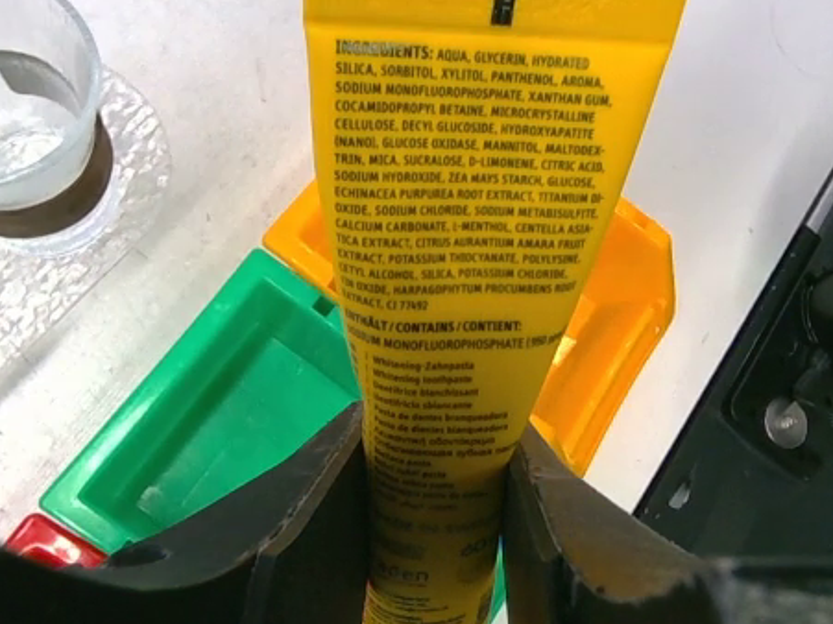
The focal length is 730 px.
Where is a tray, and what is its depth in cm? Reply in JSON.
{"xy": [257, 375], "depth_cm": 34.7}
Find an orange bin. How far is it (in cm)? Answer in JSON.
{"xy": [623, 312], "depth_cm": 38.0}
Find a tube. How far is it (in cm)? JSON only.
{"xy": [484, 91], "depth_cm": 8.6}
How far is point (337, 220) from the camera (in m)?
0.093
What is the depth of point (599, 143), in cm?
9.2
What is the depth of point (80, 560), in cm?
24.2
